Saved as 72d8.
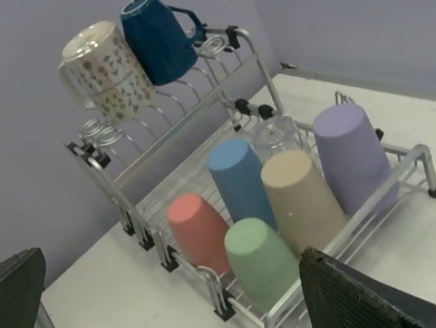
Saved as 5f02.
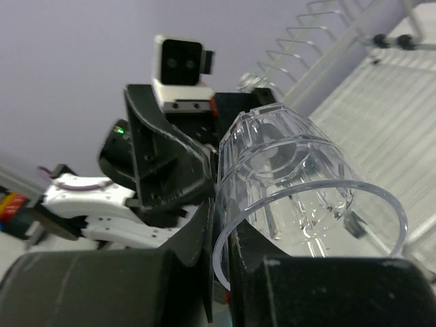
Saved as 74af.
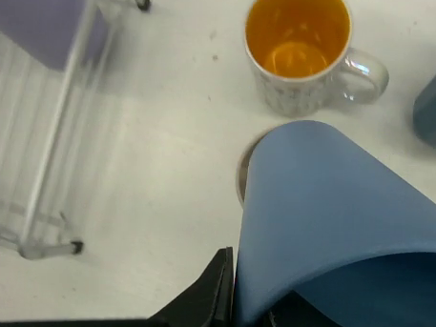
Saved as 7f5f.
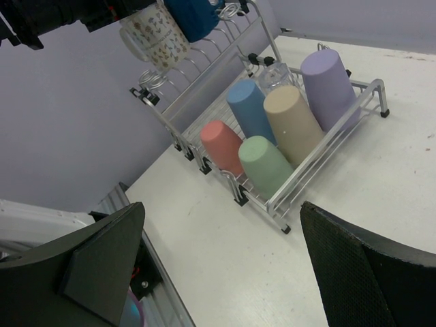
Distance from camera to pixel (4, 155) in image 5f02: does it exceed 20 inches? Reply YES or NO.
YES.

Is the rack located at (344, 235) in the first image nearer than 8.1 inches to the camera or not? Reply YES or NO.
NO.

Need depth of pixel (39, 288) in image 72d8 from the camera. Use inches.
The range from the camera to pixel (39, 288) in image 72d8 is 5.3 inches.

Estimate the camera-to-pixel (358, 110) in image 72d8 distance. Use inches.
Pixel (358, 110) in image 72d8 has a depth from the camera of 20.6 inches.

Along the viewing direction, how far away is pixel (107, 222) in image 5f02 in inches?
The depth of pixel (107, 222) in image 5f02 is 19.0 inches.

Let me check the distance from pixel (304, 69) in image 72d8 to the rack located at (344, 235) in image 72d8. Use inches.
A string stretched from pixel (304, 69) in image 72d8 to the rack located at (344, 235) in image 72d8 would measure 22.8 inches.

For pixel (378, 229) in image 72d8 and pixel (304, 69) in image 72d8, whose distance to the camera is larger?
Comparing how far pixel (378, 229) in image 72d8 and pixel (304, 69) in image 72d8 are from the camera, the farther is pixel (304, 69) in image 72d8.

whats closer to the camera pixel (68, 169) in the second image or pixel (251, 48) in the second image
In the depth comparison of pixel (68, 169) in the second image and pixel (251, 48) in the second image, the closer one is pixel (68, 169) in the second image.

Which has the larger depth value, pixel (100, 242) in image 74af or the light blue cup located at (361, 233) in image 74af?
Comparing how far pixel (100, 242) in image 74af and the light blue cup located at (361, 233) in image 74af are from the camera, the farther is pixel (100, 242) in image 74af.

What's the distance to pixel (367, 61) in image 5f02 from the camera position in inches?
The z-distance from the camera to pixel (367, 61) in image 5f02 is 26.1 inches.

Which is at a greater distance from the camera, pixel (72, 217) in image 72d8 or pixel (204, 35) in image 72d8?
Depth comparison of pixel (72, 217) in image 72d8 and pixel (204, 35) in image 72d8: the farther is pixel (72, 217) in image 72d8.

